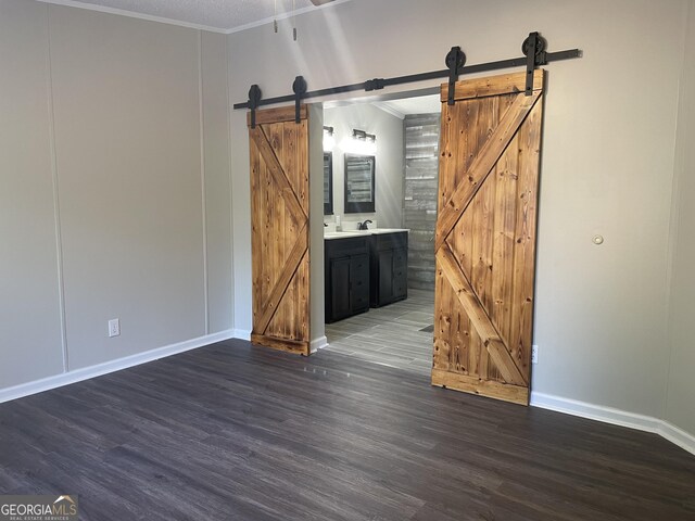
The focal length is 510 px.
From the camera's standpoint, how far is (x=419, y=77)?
3.49m

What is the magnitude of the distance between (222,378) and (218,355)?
1.82 feet

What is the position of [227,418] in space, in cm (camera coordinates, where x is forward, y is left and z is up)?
(304, 72, -94)

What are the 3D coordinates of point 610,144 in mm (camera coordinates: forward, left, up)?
(2873, -1488, 654)

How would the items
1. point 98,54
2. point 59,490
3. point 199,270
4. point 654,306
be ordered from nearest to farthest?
point 59,490, point 654,306, point 98,54, point 199,270

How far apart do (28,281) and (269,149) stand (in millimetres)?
2050

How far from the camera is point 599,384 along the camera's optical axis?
301cm

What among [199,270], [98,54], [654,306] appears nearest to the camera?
[654,306]

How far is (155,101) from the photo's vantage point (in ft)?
13.2

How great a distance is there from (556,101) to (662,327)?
1.42 meters

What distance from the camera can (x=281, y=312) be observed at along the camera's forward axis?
4398 mm

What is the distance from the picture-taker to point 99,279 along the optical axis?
3729mm

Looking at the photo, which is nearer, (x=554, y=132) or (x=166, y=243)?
(x=554, y=132)

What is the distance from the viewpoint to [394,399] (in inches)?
131

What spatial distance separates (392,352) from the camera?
4.36m

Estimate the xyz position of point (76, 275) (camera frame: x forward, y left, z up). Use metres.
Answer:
(3.59, 1.91, -0.10)

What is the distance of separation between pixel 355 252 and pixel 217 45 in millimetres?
2472

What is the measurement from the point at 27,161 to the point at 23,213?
0.34m

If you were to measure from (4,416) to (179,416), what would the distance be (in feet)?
3.39

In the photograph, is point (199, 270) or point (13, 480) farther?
point (199, 270)

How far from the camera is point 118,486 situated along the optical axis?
2.31 meters

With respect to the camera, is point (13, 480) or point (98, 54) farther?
point (98, 54)

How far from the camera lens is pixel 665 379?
2793mm
